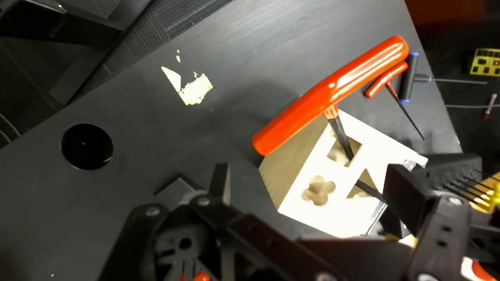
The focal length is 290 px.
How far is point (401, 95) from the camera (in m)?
0.466
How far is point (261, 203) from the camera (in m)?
0.493
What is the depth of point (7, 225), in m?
0.442
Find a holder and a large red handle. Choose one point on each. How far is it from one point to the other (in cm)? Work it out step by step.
Holder: at (332, 222), depth ≈ 36.4 cm
Large red handle: at (332, 95), depth ≈ 20.2 cm
Difference in the image plane ≈ 14.2 cm
Depth difference = 36.4 − 20.2 = 16.2 cm
Distance = √(difference in the image plane² + depth difference²) = √(14.2² + 16.2²) = 21.5 cm
